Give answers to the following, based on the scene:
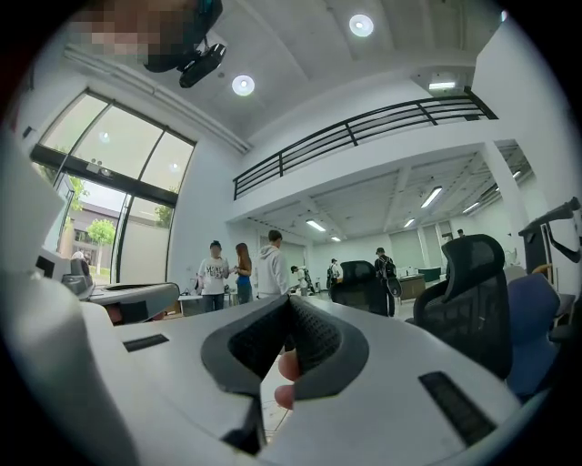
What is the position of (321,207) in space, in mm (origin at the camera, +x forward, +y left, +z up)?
(3343, -741, 554)

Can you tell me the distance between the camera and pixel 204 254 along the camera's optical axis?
2.52 meters

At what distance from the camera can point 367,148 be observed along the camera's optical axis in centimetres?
165.0

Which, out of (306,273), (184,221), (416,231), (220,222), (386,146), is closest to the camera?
(386,146)

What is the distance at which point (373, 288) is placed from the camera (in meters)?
0.92

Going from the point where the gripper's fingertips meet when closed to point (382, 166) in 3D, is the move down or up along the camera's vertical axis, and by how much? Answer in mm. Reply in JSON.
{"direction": "up", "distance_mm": 934}

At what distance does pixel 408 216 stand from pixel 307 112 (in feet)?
15.49

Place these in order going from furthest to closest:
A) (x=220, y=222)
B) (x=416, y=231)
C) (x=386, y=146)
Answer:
(x=416, y=231) > (x=220, y=222) > (x=386, y=146)

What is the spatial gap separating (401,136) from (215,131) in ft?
13.53

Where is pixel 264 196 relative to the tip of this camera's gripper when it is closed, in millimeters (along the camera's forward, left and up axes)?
(2439, 521, 704)

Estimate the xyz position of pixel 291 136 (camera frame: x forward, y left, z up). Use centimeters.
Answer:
(289.4, 0.8, 221.9)

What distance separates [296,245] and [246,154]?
4038 millimetres

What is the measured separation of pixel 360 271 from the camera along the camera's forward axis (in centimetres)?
93.6

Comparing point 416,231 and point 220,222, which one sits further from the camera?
point 416,231

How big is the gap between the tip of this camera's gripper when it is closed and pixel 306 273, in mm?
3926

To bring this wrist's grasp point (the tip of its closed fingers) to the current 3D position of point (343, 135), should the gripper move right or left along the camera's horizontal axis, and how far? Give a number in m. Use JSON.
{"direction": "right", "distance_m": 0.944}

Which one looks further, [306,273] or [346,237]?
[346,237]

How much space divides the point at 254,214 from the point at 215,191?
47.23 inches

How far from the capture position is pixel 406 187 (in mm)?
2469

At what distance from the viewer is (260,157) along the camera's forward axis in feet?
11.02

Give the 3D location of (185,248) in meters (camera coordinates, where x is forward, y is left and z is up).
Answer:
(2.226, 2.022, -0.342)

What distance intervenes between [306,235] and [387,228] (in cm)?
359.1

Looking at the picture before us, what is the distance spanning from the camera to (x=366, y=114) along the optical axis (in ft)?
6.08

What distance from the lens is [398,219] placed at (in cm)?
442.0

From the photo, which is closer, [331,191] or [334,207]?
[331,191]

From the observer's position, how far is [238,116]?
3.51 m

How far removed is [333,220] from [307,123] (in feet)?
9.29
